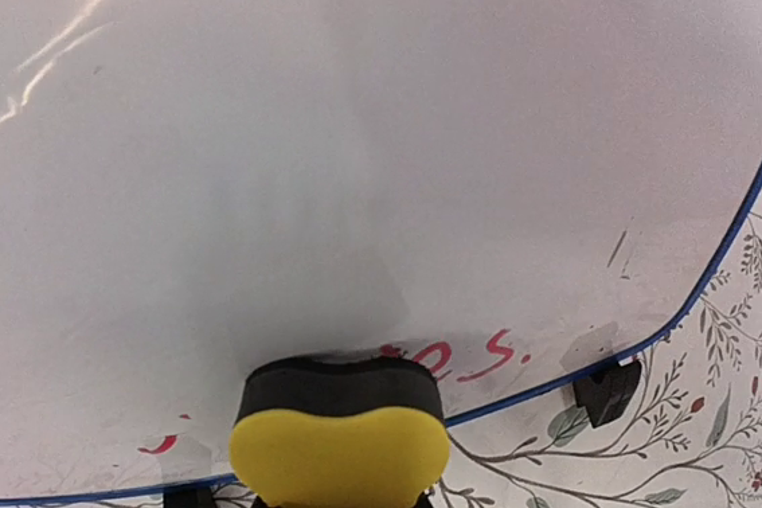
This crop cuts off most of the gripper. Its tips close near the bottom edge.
**Question:** To get the tool pointing straight at the whiteboard at pixel (196, 163), which way do I go and by how much? Answer in inches.
**Answer:** The end effector points straight at the whiteboard at pixel (196, 163) after shifting 0.8 in left and 2.9 in up.

